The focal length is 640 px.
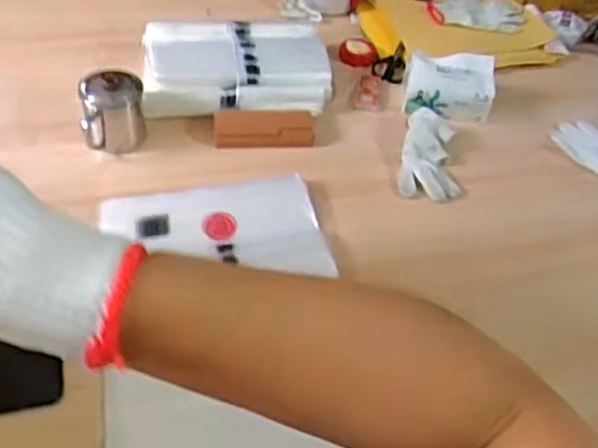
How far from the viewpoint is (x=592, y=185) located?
953 mm

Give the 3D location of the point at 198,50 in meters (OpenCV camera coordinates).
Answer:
(-0.162, -0.280, 1.026)

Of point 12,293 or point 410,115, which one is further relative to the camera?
point 410,115

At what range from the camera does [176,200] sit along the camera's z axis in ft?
2.866

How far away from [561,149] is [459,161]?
0.158 meters

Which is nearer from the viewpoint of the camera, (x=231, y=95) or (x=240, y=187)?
(x=240, y=187)

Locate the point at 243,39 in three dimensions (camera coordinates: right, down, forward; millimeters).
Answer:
(-92, -306, 1056)

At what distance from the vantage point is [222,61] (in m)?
1.015

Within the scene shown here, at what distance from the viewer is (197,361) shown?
0.830 feet

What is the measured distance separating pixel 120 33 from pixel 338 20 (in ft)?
1.342

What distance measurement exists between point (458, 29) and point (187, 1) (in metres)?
0.526

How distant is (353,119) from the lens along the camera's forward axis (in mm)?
1028

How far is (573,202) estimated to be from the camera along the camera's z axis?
0.983m

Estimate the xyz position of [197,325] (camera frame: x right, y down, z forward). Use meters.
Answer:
(-0.039, 0.040, 0.247)

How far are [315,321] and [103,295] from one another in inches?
3.31

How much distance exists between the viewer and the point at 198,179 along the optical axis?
962 mm

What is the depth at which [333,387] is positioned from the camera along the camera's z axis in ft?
0.866

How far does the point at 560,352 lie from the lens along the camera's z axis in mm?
1070

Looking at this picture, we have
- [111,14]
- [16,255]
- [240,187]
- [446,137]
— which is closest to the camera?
[16,255]

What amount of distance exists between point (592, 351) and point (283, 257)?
55.1cm

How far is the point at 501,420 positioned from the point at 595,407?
34.68 inches

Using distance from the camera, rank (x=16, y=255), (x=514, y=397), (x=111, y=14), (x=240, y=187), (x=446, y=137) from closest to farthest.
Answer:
(x=16, y=255) → (x=514, y=397) → (x=240, y=187) → (x=446, y=137) → (x=111, y=14)

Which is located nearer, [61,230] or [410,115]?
[61,230]
